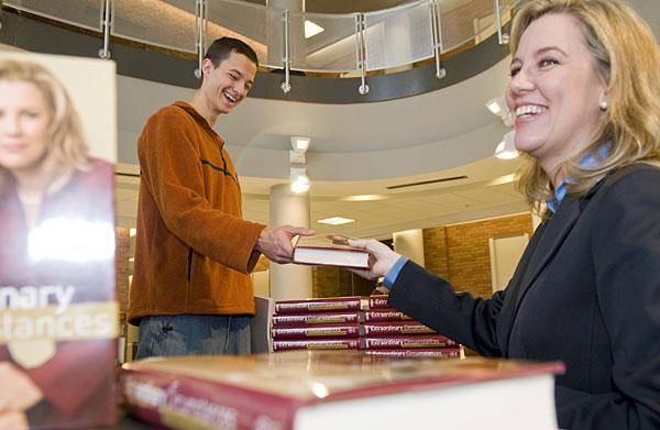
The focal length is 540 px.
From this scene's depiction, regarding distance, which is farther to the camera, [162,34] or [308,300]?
[162,34]

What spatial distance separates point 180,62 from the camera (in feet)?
16.6

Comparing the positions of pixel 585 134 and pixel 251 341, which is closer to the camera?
pixel 585 134

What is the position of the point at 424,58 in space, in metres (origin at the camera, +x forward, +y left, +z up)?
(5.54, -0.97, 1.61)

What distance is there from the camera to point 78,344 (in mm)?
340

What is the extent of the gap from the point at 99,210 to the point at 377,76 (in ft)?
18.6

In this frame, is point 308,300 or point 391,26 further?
point 391,26

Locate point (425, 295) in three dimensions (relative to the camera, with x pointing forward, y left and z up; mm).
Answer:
(1037, -184, -155)

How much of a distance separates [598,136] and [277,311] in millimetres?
2803

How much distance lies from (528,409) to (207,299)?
3.42ft

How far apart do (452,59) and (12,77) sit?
542 centimetres

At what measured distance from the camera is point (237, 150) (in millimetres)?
6504

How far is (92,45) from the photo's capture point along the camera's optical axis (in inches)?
182

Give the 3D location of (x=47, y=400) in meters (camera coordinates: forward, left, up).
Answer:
(0.33, 0.17, -0.11)

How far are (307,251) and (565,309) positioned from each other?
0.49m

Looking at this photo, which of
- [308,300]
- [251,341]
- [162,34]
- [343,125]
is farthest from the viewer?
[343,125]

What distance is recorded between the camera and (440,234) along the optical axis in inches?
519

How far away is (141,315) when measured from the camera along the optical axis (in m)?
1.27

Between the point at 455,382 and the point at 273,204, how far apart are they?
678 cm

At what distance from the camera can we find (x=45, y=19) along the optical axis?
4488 millimetres

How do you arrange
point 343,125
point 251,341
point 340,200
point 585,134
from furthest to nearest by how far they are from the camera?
point 340,200 → point 343,125 → point 251,341 → point 585,134

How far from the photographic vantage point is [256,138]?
642cm

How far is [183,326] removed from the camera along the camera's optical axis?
1278mm
